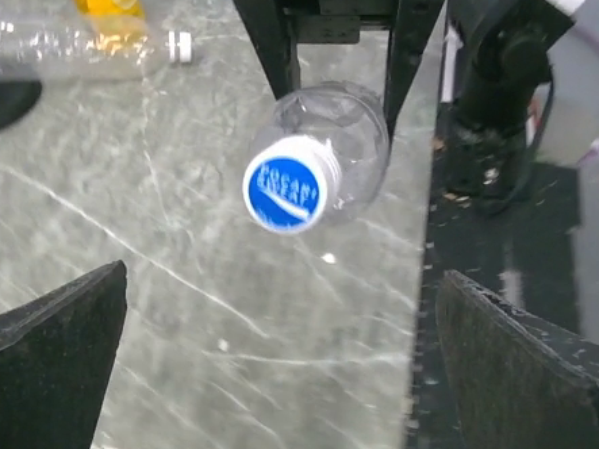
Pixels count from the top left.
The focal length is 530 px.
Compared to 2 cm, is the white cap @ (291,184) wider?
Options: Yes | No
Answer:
Yes
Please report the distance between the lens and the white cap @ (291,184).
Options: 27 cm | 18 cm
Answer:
18 cm
